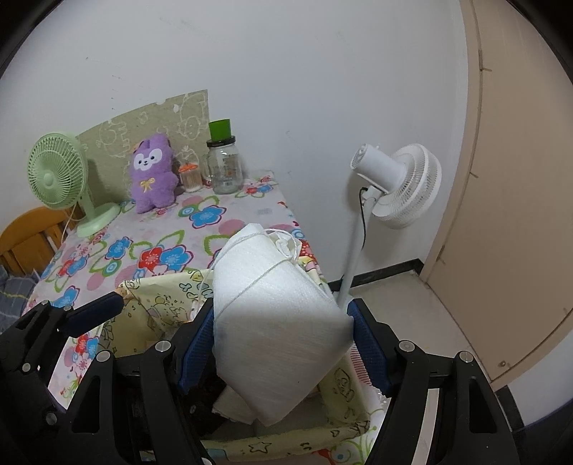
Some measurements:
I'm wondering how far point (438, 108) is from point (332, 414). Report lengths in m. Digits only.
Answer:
1.029
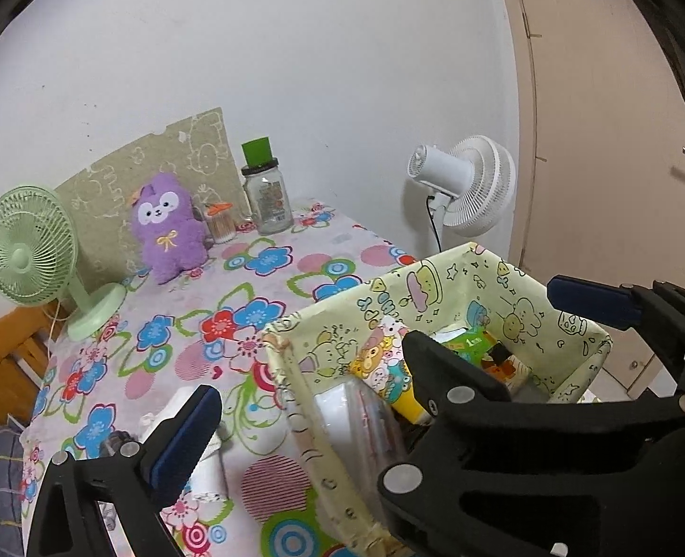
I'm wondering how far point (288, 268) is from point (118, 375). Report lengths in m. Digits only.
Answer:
0.303
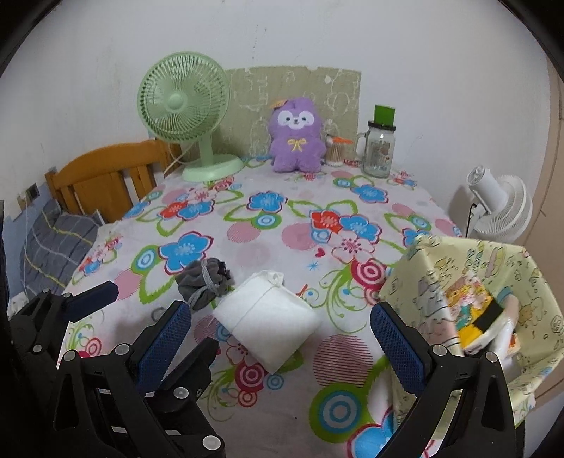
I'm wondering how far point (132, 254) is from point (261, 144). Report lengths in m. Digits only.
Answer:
0.480
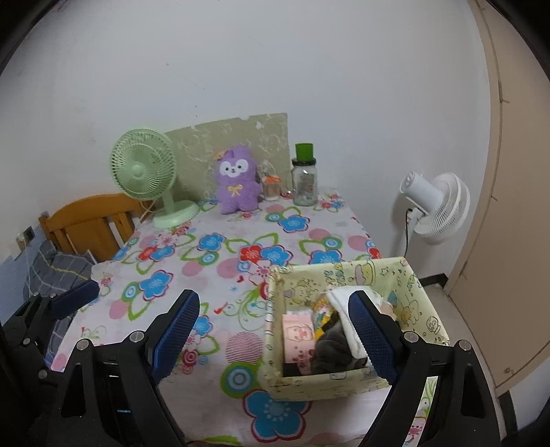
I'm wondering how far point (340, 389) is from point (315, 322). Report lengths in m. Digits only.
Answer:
0.107
